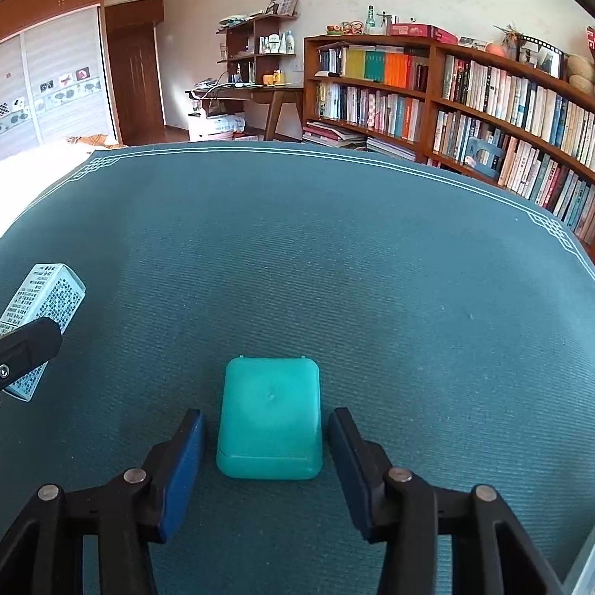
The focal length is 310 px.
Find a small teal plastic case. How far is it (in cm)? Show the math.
Location: (271, 419)
Opposite edges: (219, 417), (321, 418)
Size in pixels = √((321 − 219)² + (418 − 417)²) = 102 px
Actual size ≈ 3.8 cm
Depth = focal length × actual size / size in pixels = 310 × 3.8 / 102 = 11.5 cm
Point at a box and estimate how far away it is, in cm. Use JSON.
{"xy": [50, 296], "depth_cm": 11.2}
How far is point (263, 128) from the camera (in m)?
2.055
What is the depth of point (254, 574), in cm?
8.7
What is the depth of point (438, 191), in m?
0.266
